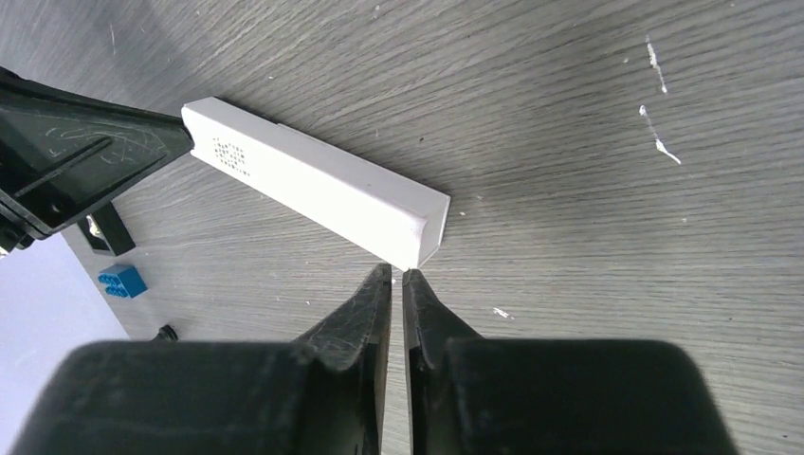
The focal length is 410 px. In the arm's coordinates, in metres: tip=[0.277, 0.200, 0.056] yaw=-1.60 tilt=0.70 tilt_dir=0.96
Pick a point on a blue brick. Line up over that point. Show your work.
Blue brick: pixel (121, 279)
Going straight down, the gripper lands at: (434, 243)
Offset right in the picture ~ -0.387 m
Offset up in the picture ~ -0.182 m
Picture right, in the arm's axes = (cos(yaw), sin(yaw)) = (cos(-1.60), sin(-1.60)) = (-0.029, -1.000)
Picture up, in the arm's axes = (-sin(yaw), cos(yaw)) = (1.000, -0.029)
Move = offset right * picture right + offset up * picture up = -0.387 * (-0.029, -1.000) + (-0.182) * (1.000, -0.029) = (-0.171, 0.392) m
New position = tip + move = (0.277, 0.200) + (-0.171, 0.392) = (0.106, 0.592) m
Distance to move = sqrt((-0.171)**2 + 0.392**2) = 0.428 m
Lined up to begin with (within 0.02 m)? 0.428 >= 0.02, so no
